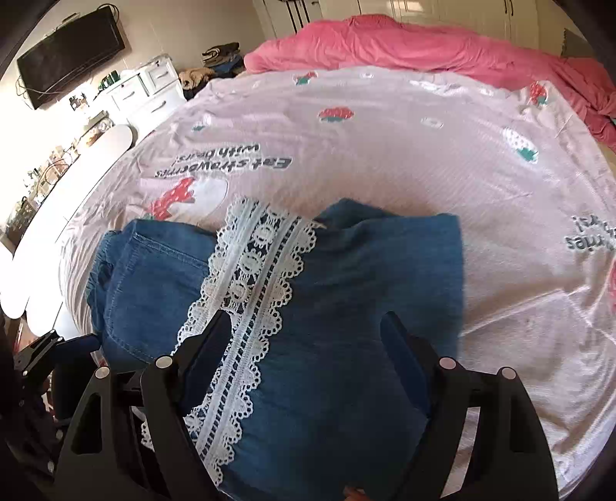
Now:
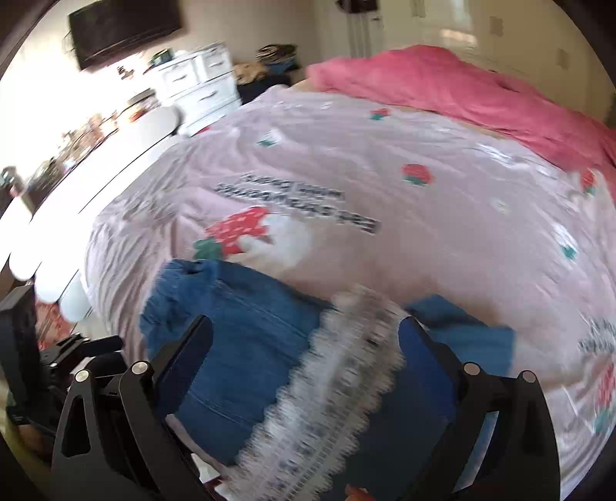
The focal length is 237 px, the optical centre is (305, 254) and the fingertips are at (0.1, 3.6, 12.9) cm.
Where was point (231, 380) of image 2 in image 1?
[145, 320]
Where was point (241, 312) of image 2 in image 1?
[154, 256]
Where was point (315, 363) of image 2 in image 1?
[209, 284]
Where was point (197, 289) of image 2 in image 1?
[121, 246]
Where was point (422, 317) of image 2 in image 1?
[330, 221]
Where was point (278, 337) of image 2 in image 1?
[186, 273]
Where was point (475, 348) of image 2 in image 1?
[398, 238]
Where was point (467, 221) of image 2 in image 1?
[390, 139]
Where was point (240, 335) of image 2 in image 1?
[154, 277]
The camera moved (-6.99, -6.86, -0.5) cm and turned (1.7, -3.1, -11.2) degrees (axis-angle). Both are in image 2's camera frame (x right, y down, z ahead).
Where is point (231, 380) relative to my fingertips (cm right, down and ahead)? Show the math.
Match in image 1: (145, 320)
Lens distortion: too large to triangulate
Depth: about 16.5 cm
Right of the camera: about -6.0 cm
Down from the camera: about 10.2 cm
Offset = (right, down, depth) - fingertips = (-6.0, 10.2, 16.5) - (0.1, 3.6, 12.9) = (-6.1, 6.6, 3.6) cm
If I closed now, would that point be between the fingertips? no
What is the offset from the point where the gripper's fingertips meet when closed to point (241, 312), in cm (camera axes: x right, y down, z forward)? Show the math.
Match in image 1: (154, 256)
Lens distortion: too large to triangulate
Depth: about 19.4 cm
Right of the camera: about -5.5 cm
Down from the camera: about 5.0 cm
Offset = (right, down, depth) - fingertips = (-5.5, 5.0, 19.4) - (0.1, 3.6, 12.9) = (-5.6, 1.4, 6.5) cm
If I closed now, would that point be between the fingertips? no
